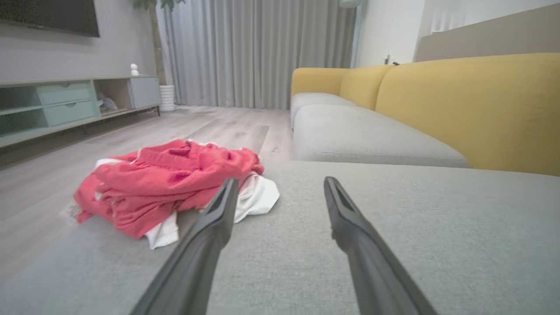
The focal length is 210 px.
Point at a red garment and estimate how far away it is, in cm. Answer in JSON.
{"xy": [168, 177], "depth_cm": 23.4}
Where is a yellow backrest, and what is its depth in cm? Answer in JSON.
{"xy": [481, 101], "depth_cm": 72.3}
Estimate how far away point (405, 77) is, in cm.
124.2
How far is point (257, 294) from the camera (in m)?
0.192
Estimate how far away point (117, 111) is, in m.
2.087
